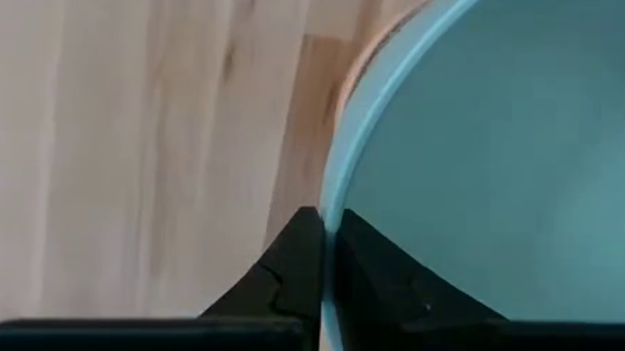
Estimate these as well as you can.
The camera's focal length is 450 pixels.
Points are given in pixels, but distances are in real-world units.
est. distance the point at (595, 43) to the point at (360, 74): 0.172 m
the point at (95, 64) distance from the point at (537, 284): 0.245 m
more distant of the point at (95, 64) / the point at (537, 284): The point at (95, 64)
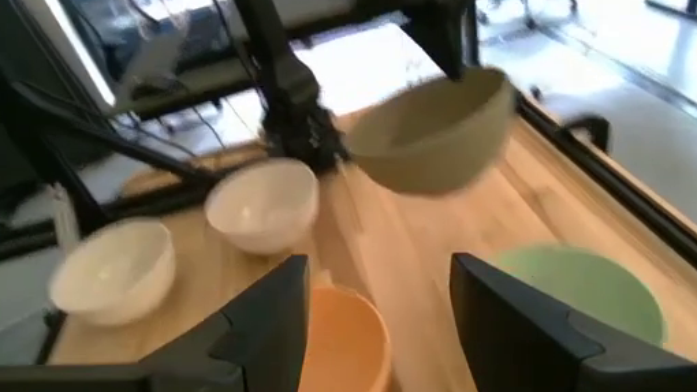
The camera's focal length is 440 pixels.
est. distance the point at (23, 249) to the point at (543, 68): 2.784 m
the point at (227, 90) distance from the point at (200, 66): 0.150 m
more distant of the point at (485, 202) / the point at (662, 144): The point at (662, 144)
